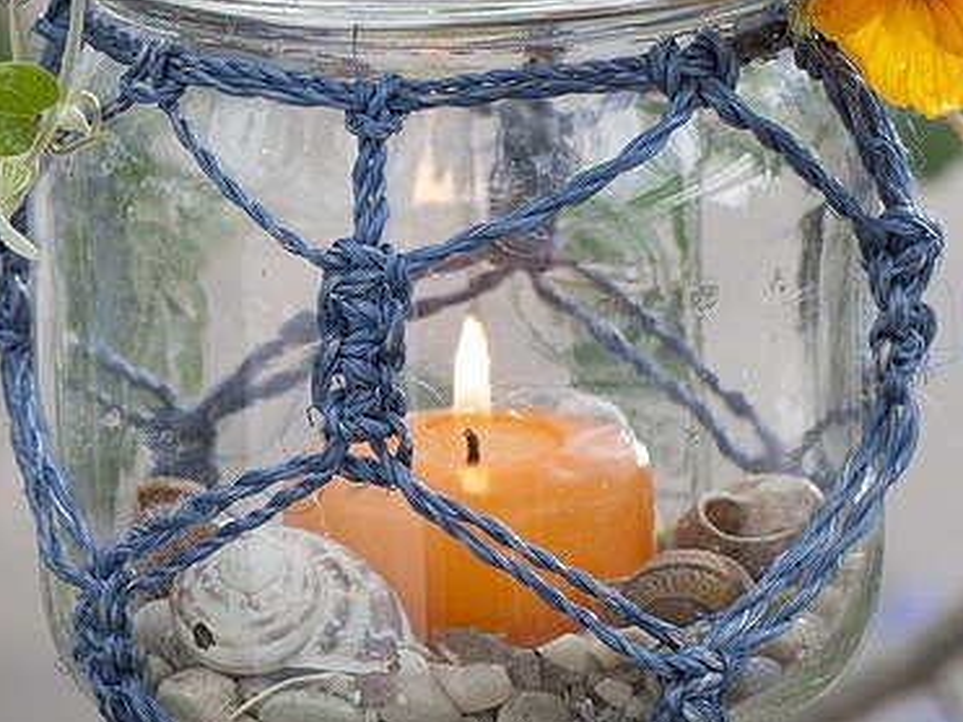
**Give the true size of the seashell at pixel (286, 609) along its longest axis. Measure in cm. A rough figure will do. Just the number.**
3

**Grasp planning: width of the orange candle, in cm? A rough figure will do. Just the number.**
4

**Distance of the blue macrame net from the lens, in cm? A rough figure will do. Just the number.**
57

